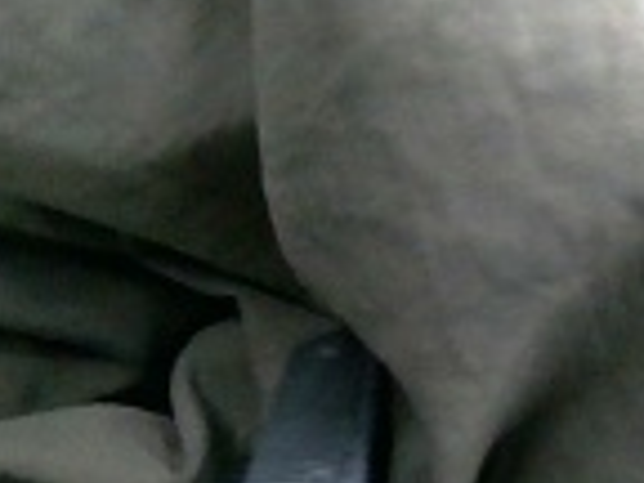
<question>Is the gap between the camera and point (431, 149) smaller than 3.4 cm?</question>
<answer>No</answer>
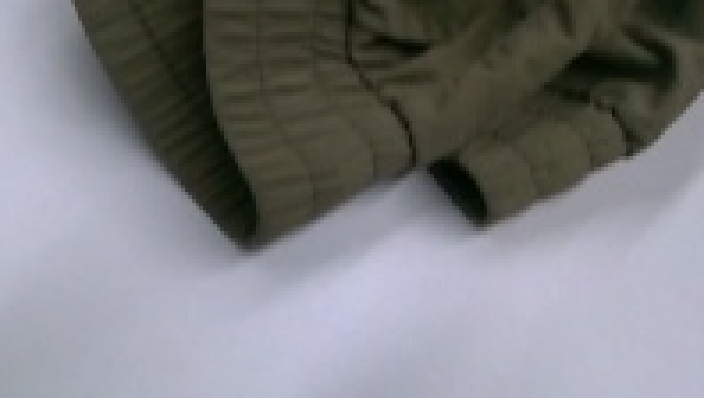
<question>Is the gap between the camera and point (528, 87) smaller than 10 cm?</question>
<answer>No</answer>
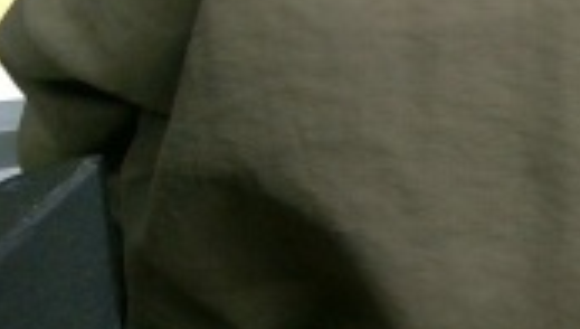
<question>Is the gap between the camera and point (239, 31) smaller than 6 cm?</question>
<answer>No</answer>
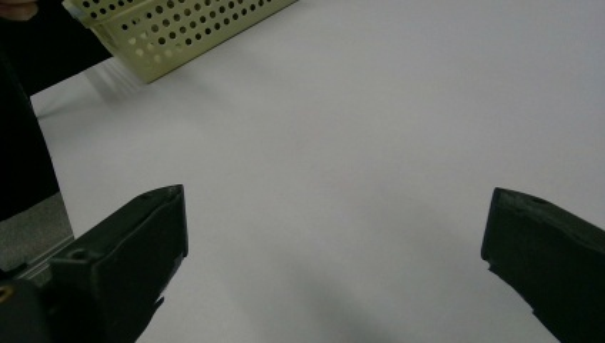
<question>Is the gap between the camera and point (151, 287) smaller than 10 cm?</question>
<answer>Yes</answer>
